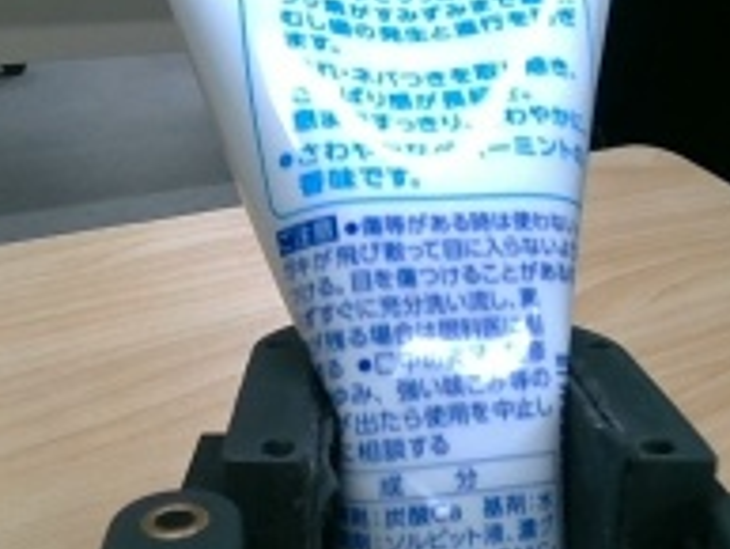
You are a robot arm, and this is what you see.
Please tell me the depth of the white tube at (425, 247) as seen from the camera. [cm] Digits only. 8.7
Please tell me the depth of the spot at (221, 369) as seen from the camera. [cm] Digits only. 29.8
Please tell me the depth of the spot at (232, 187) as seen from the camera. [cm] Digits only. 157.7
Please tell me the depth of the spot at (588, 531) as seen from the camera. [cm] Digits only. 8.2
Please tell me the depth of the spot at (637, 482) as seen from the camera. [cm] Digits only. 7.5
